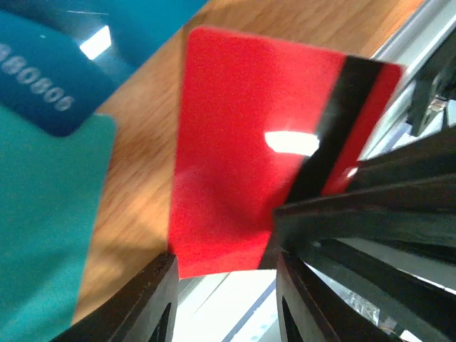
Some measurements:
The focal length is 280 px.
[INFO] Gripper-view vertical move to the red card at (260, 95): Up.
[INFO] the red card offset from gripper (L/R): 0.008 m to the right.
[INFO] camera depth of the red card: 0.072 m.
